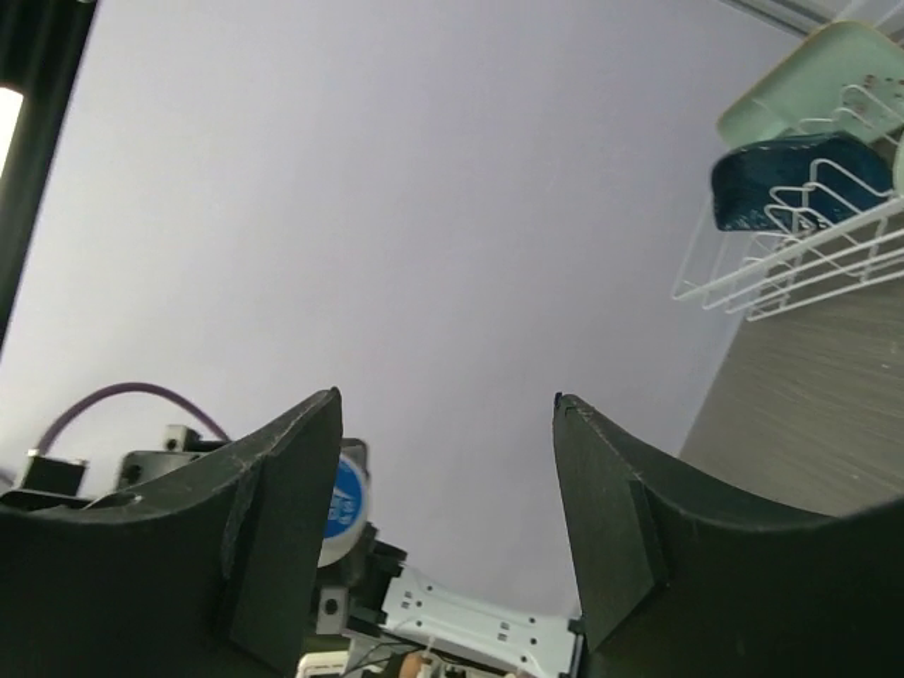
how far left or right do the fingers have to go to be in line with the blue label
(A) right 2.6 centimeters
(B) left 2.6 centimeters
(B)
